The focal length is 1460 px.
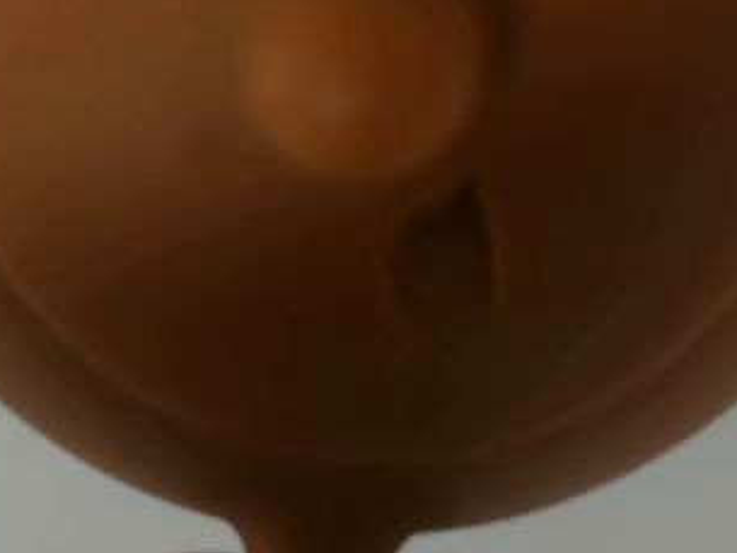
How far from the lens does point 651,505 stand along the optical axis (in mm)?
423

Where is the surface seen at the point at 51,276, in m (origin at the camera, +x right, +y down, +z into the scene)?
(-0.021, 0.000, 0.097)

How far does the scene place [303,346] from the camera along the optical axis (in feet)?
0.32

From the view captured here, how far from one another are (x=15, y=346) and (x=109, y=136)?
0.059 feet

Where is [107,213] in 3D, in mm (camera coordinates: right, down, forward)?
(-17, -4, 95)

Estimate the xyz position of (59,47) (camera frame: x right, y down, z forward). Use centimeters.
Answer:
(-2.0, -1.5, 9.2)

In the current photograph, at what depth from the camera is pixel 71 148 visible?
94mm

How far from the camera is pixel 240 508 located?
0.10 meters

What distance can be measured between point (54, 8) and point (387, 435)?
3.7 centimetres

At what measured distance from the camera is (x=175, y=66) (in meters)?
0.09

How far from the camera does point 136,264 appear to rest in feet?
0.32

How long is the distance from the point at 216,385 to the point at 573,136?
0.03m

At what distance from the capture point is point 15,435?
1.446 feet

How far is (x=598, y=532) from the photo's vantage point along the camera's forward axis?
1.383 feet

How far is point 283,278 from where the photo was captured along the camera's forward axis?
0.10m

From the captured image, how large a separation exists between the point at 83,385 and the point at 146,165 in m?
0.02

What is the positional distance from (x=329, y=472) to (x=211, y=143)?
2.6 cm
